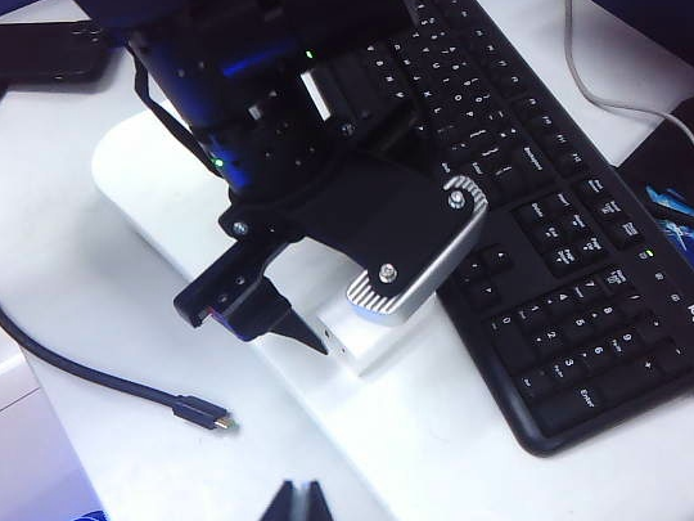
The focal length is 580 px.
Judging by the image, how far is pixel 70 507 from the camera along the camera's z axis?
46.33 inches

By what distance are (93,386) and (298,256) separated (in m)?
0.163

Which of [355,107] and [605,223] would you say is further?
[355,107]

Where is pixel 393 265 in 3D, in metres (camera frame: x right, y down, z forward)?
(0.019, 0.002, 0.237)

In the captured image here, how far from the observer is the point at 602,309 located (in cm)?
35.7

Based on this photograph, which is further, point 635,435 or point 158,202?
point 158,202

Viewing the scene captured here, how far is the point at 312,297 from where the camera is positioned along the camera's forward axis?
1.303 ft

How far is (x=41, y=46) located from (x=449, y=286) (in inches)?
17.97

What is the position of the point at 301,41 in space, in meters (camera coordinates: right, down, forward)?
(-0.017, -0.083, 0.222)

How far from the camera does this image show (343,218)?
0.836ft

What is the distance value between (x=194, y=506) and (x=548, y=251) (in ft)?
0.889

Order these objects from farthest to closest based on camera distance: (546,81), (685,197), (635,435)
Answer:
(546,81)
(685,197)
(635,435)

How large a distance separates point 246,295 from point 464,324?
150mm

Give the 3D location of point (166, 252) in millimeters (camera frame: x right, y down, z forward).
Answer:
(-129, -5, 419)

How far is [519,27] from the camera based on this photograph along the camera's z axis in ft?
1.754

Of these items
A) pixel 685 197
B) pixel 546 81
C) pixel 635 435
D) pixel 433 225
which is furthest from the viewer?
pixel 546 81

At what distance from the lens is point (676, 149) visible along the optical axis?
0.442m

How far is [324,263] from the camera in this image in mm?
410

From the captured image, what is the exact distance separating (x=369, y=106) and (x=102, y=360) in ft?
0.885

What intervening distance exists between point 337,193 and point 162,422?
21.3 centimetres

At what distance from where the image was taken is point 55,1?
628 millimetres

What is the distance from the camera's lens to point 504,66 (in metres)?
0.458

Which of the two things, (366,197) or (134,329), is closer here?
(366,197)
